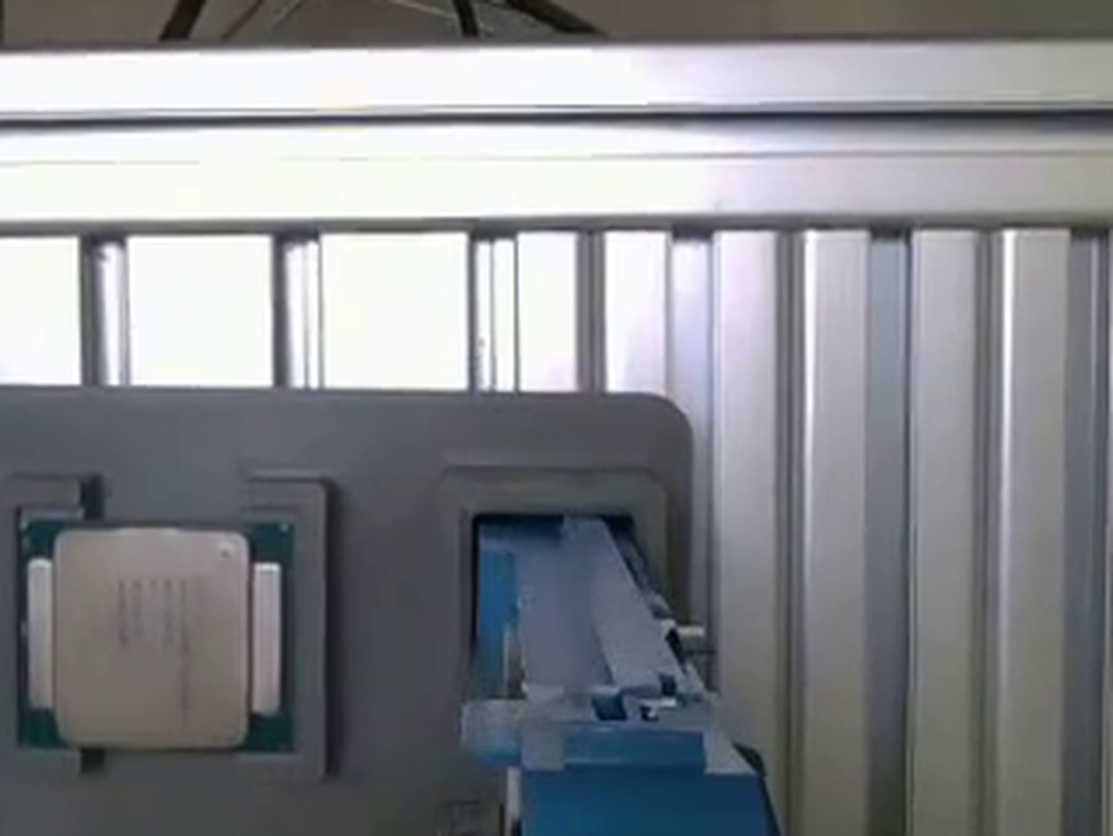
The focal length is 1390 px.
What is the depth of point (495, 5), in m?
0.960
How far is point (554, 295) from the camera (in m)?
0.281
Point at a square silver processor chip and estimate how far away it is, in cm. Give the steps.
Location: (148, 603)
Opposite edges: (150, 529), (150, 746)
Apparent span = 746 - 529 = 217 px
Physical span ≈ 4.1 cm
Distance from the camera = focal length * physical span / apparent span = 1390 * 4.1 / 217 = 26.3 cm
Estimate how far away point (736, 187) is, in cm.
28.1
